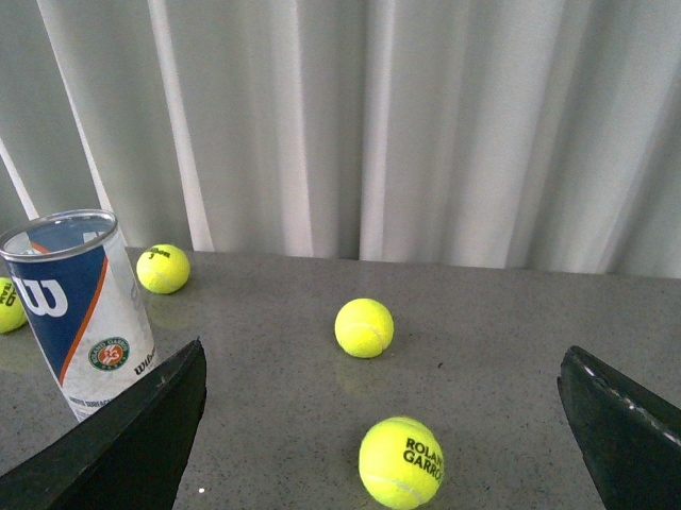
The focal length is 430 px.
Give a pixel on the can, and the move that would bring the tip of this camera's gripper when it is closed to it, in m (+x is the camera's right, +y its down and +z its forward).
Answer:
(80, 308), offset (-0.187, 0.011, 0.188)

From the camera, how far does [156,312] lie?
1.870ft

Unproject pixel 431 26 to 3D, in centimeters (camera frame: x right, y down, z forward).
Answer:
(11.1, -28.7, 51.5)

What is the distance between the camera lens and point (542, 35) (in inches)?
19.52

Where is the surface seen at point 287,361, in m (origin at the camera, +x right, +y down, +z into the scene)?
(-0.061, 0.118, 0.490)

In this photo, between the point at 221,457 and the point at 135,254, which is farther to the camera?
the point at 135,254

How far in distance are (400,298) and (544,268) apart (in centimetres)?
27.6

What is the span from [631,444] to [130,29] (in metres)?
0.68

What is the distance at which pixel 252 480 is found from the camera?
363mm

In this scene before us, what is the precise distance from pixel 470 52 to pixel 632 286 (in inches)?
16.54

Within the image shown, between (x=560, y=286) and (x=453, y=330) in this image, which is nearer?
(x=453, y=330)

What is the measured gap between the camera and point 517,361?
0.49m

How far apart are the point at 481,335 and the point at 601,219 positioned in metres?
0.27

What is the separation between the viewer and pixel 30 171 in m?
0.67

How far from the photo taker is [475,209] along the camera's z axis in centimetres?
63.9

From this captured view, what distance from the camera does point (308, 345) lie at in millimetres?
514

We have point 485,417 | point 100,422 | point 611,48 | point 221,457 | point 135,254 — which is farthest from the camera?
point 135,254

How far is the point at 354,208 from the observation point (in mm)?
682
